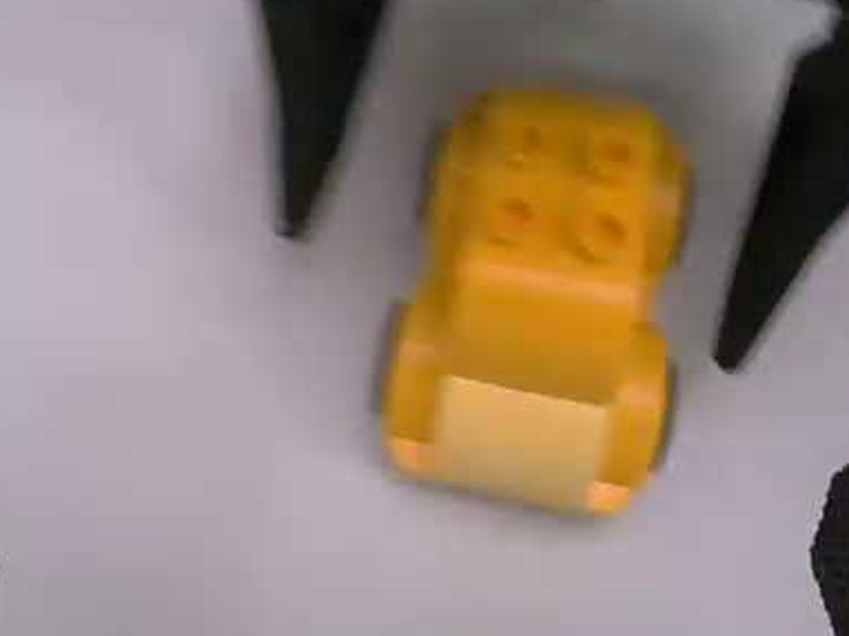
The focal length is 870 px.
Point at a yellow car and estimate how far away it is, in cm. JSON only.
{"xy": [537, 309], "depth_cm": 15.9}
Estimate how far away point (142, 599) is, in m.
0.18
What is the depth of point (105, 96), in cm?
24.1
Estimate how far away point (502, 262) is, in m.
0.16
